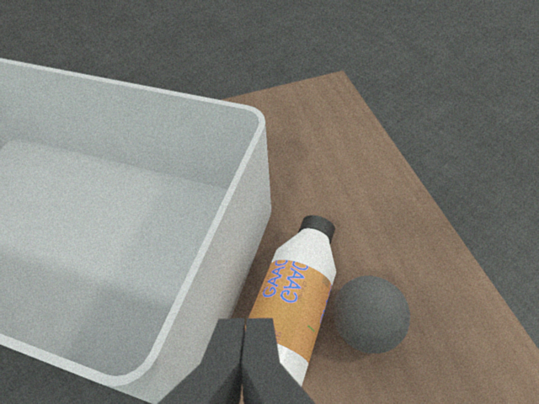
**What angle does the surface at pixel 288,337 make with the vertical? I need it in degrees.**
~70°

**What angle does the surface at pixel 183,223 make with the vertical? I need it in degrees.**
~90°

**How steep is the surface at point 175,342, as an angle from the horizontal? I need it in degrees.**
~90°

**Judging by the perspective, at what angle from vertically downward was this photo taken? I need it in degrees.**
~35°

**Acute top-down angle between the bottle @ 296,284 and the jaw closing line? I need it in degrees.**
~68°

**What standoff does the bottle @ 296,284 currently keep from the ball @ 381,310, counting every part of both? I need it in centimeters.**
~0.5 cm

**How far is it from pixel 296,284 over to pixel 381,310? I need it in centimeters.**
~6.2 cm

